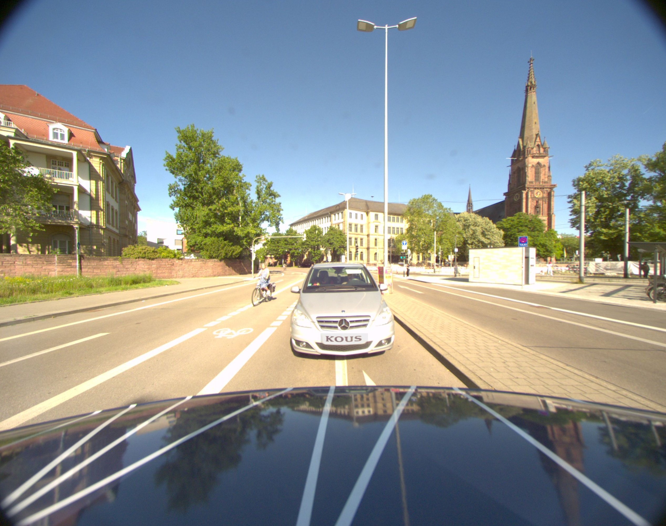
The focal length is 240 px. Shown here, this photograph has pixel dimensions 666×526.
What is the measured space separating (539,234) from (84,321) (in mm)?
99408

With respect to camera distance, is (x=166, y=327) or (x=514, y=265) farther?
(x=514, y=265)

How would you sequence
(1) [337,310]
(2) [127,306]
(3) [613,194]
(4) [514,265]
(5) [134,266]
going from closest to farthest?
(1) [337,310]
(2) [127,306]
(4) [514,265]
(5) [134,266]
(3) [613,194]

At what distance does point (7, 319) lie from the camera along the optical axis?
7.58 m

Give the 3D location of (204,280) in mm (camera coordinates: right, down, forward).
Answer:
(-13388, 1817, 24942)

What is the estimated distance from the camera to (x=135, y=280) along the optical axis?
659 inches

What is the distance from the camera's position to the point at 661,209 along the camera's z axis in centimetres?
3459

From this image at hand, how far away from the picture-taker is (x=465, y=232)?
61.5 m

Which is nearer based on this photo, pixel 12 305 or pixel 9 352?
pixel 9 352

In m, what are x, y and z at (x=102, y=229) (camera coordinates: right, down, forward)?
(-28.95, -4.24, 30.14)

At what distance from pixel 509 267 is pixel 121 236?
52.8 meters

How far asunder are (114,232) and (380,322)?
45.7 meters

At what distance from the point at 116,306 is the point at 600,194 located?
212 ft

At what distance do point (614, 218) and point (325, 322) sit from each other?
2456 inches

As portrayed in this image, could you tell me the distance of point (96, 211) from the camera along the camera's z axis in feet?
97.6

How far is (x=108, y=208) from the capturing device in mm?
33335

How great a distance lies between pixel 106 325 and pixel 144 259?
20.1m

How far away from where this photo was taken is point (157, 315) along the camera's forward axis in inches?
334

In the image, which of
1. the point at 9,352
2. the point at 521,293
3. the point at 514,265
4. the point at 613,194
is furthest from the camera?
the point at 613,194

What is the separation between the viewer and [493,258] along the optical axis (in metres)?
18.6

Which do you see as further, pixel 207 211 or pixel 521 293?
pixel 207 211

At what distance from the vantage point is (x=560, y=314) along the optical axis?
27.0 ft

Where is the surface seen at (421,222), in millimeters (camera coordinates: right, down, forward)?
(25552, -11659, 68993)
